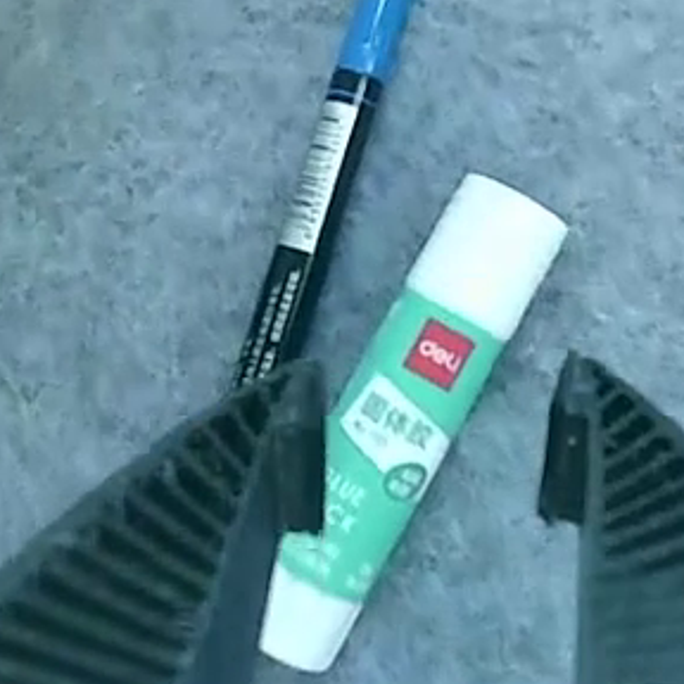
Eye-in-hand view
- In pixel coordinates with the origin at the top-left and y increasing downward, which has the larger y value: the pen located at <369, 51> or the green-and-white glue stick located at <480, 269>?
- The green-and-white glue stick
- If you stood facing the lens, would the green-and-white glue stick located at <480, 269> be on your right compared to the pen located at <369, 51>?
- No
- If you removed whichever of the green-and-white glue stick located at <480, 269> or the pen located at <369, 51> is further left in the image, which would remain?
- The green-and-white glue stick
